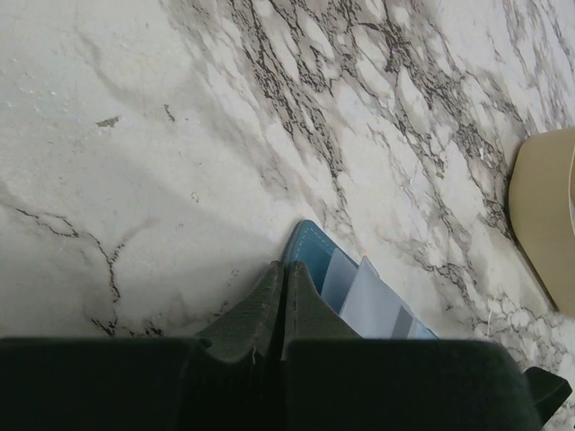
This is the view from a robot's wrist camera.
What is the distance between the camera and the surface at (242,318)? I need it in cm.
9.0 centimeters.
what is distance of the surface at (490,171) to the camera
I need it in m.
About 0.274 meters from the camera.
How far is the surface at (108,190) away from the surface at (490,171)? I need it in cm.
Best guess: 25.6 centimeters.
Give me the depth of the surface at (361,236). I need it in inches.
Depth: 7.3 inches.
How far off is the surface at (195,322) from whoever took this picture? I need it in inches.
Depth: 5.2 inches.
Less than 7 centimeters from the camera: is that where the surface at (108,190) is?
no
